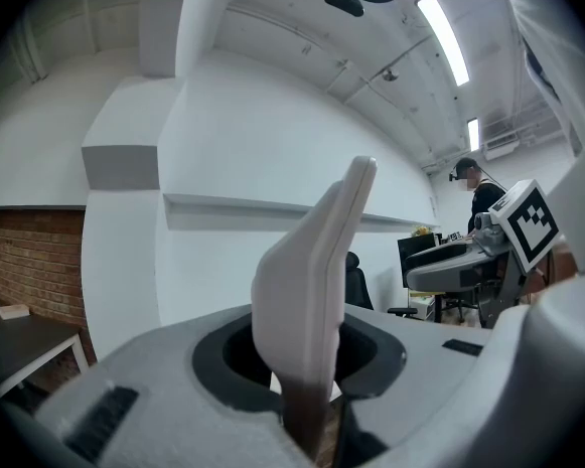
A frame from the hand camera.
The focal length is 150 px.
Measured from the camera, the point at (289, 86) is 46 in away.
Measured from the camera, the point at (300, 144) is 42 in away.
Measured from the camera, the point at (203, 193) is 27 in away.
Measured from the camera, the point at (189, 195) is 26 in away.
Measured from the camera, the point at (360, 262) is 56 in away.
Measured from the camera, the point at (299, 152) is 41 in away.
